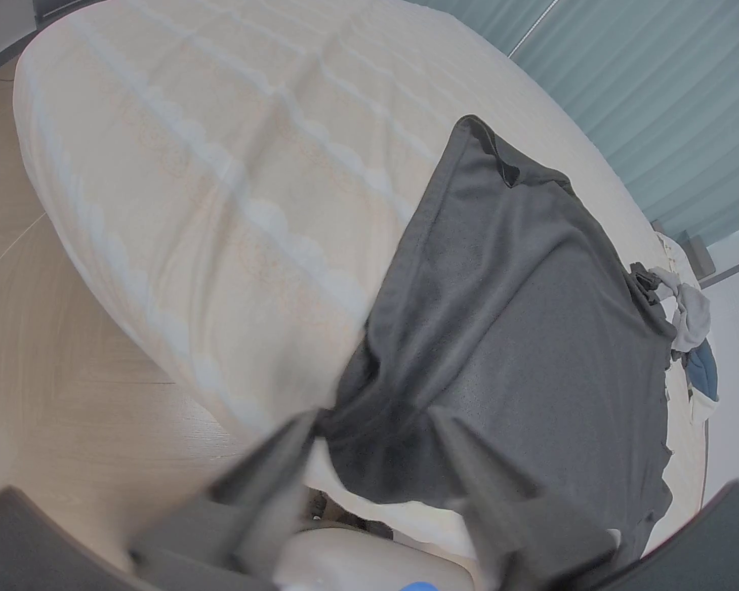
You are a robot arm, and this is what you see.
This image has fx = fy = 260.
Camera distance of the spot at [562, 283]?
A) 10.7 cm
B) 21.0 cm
B)
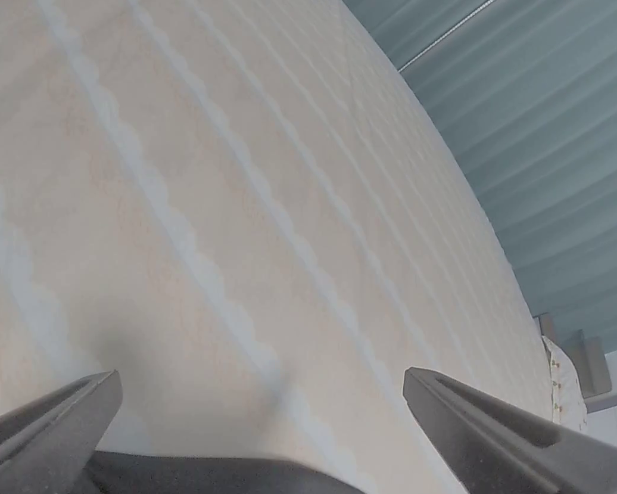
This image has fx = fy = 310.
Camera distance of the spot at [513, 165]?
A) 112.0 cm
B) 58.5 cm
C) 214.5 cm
A)
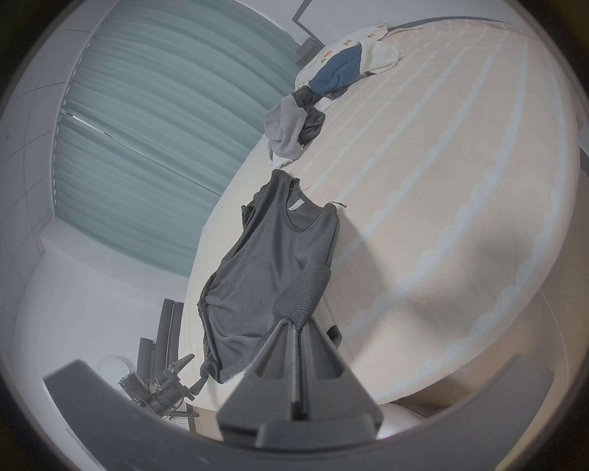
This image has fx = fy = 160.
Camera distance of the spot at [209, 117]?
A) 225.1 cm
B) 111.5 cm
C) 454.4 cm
B)
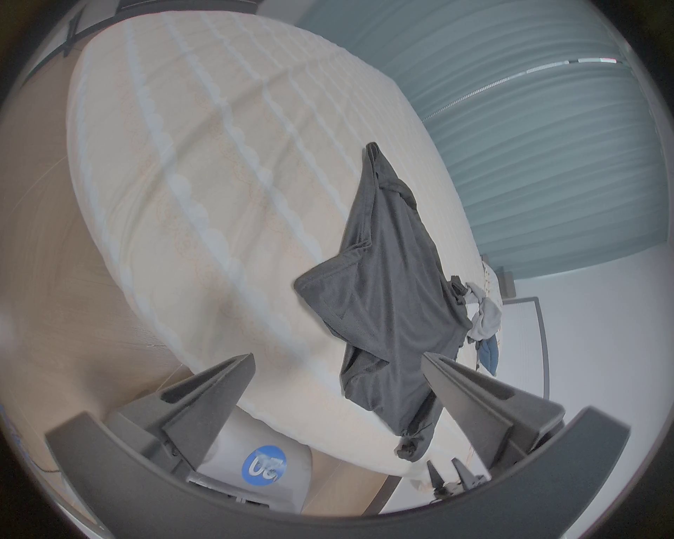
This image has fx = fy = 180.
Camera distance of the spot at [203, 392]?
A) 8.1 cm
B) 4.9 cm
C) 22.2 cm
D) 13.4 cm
B)
